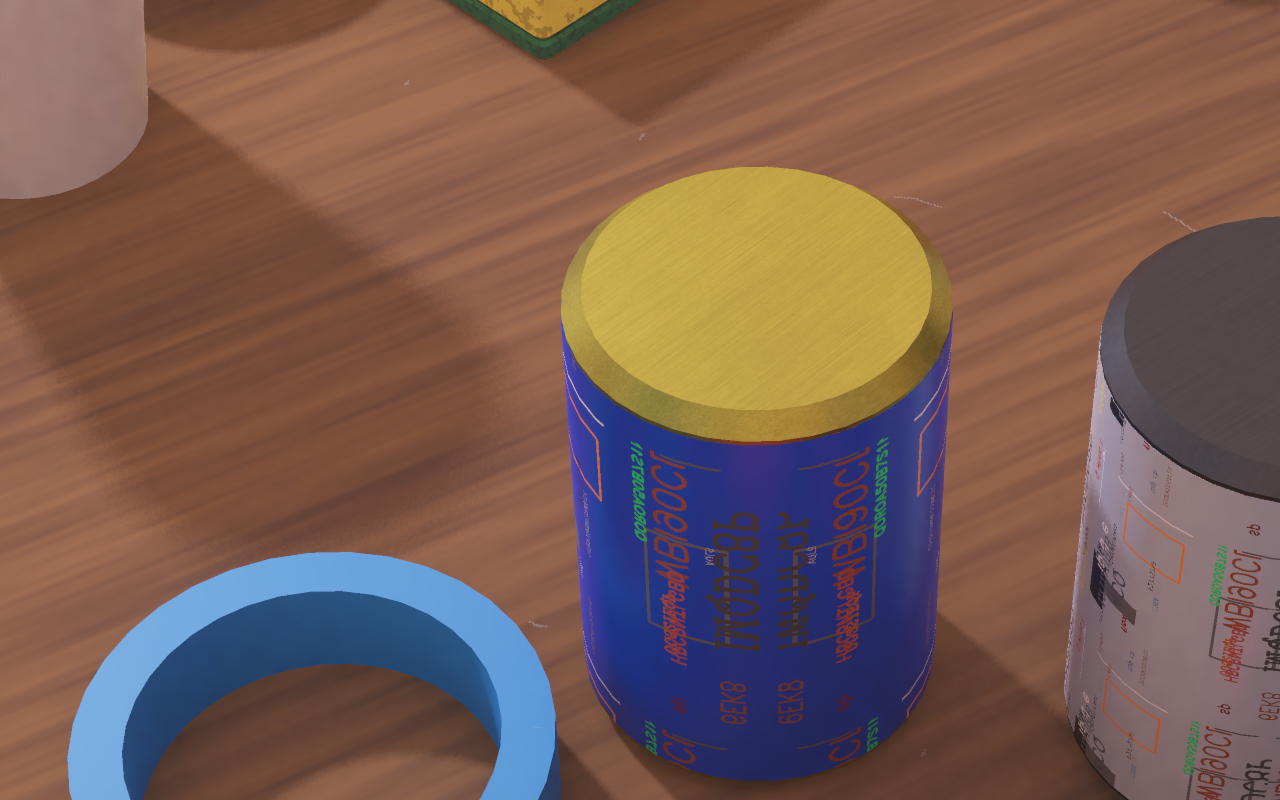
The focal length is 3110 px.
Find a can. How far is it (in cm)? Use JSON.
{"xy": [758, 468], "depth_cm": 56.6}
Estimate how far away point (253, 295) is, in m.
0.745
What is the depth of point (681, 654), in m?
0.610
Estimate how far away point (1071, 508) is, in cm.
68.9
